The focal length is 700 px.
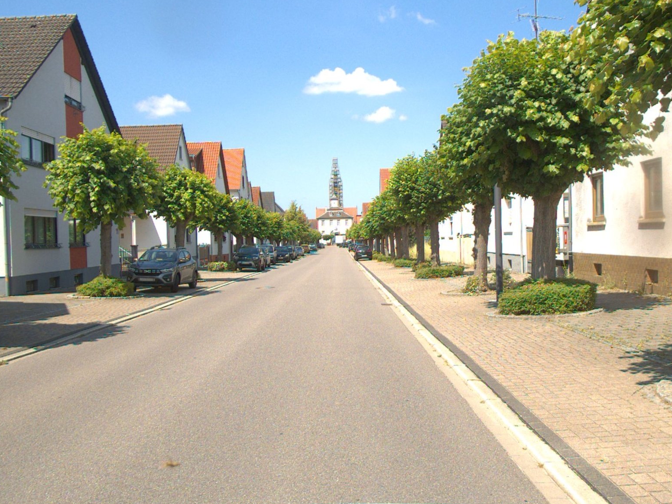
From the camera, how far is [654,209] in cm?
1638

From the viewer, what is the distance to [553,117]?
12.1 m

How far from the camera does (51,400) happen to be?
7.40 meters

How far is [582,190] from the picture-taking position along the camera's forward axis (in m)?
20.8

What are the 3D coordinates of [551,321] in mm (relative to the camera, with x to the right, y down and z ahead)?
(3829, 1171, 12324)

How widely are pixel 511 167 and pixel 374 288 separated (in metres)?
11.1

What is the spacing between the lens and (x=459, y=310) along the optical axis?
15372mm

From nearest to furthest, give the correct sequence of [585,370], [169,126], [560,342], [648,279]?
[585,370]
[560,342]
[648,279]
[169,126]

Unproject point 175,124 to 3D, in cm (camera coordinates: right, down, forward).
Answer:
(-1100, -833, 4817)

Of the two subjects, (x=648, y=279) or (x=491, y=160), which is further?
(x=648, y=279)

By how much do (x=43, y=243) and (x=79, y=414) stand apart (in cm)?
2049

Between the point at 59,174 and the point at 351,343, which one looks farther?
the point at 59,174

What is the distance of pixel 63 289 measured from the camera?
2546cm

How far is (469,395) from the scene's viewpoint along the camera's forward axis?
23.5 ft

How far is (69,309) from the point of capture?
1833 cm

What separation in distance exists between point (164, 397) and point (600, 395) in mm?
4319

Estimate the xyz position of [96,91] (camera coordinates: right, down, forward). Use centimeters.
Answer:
(-1080, -690, 3185)

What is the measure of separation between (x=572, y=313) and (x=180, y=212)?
2248 cm

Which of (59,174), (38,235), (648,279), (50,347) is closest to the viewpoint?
(50,347)

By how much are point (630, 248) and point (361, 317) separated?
757 centimetres

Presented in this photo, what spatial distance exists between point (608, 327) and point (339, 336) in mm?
4383

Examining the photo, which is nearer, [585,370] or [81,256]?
[585,370]

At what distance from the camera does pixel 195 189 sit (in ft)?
107
